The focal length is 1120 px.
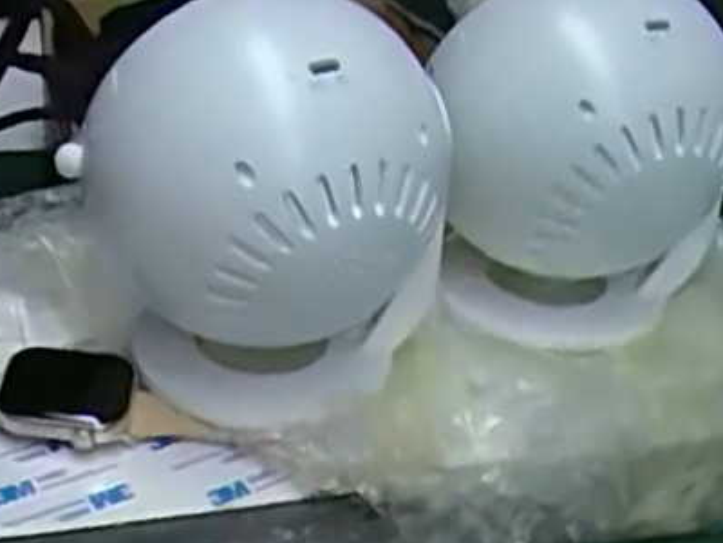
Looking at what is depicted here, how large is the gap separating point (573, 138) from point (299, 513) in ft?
0.460

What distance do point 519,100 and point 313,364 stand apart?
10.5cm

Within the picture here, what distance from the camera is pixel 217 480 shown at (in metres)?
0.334

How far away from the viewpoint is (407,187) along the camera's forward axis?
0.308m

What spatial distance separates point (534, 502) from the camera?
0.352 m

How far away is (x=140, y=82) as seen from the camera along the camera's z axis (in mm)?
322

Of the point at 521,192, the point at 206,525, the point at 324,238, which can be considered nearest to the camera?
the point at 324,238

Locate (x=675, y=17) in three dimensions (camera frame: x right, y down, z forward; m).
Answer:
(0.096, -0.079, 0.358)

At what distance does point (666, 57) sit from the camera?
0.353 m

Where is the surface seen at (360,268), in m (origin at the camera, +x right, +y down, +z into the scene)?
(-0.001, -0.001, 0.314)

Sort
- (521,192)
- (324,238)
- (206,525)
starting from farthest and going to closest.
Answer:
(521,192) > (206,525) > (324,238)

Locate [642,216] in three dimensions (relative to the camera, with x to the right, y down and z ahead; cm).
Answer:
(9.0, -1.8, 37.4)

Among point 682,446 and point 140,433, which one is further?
point 682,446

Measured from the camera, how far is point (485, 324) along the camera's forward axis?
0.403 meters

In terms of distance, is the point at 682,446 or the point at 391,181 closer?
the point at 391,181

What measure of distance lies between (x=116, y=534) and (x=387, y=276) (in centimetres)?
10.7

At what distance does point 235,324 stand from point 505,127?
11.0cm

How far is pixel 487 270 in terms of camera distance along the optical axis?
0.442 m

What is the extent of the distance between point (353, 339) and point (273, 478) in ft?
0.189

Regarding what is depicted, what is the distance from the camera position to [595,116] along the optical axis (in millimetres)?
350

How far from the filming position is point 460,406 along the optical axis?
37.4cm

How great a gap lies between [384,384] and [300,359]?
0.093 feet

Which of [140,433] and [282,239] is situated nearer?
[282,239]
